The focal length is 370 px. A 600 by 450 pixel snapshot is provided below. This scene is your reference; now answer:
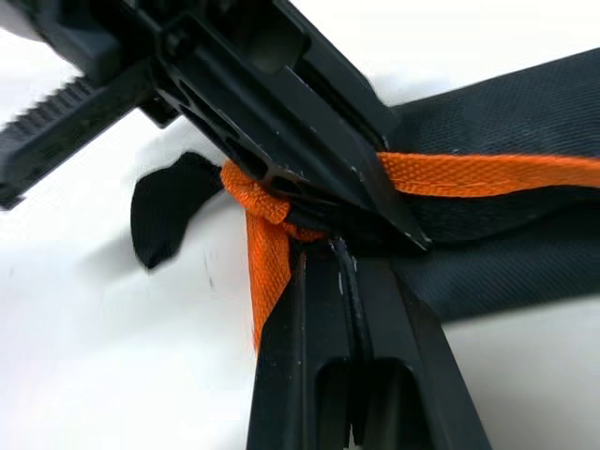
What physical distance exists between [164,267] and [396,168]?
0.254 feet

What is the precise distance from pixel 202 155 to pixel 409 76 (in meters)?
0.09

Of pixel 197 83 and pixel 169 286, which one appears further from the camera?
pixel 169 286

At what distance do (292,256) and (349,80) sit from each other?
0.05 meters

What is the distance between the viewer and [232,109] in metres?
0.08

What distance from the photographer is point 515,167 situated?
0.08 meters

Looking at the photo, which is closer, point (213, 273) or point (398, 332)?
point (398, 332)

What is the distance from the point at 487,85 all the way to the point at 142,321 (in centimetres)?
12.5

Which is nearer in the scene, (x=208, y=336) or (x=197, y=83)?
(x=197, y=83)

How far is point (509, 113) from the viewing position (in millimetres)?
103

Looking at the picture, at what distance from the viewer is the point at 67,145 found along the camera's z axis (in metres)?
0.08

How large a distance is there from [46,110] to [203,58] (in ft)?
0.11

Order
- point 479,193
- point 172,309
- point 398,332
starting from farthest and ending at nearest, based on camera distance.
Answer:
point 172,309 > point 479,193 > point 398,332

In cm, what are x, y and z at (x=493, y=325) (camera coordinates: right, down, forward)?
(4.9, 2.6, 9.1)

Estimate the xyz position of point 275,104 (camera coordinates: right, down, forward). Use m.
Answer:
(-0.005, -0.025, 0.078)

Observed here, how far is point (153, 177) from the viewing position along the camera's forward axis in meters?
0.13

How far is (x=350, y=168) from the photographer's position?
79 millimetres

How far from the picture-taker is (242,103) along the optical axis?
0.08 m

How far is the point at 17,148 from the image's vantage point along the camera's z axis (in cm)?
7.1

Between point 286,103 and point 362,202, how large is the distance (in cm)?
2.7

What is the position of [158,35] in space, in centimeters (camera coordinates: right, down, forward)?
(-2.8, -3.7, 7.3)

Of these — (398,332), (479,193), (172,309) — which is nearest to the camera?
(398,332)

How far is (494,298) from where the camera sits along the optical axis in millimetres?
89
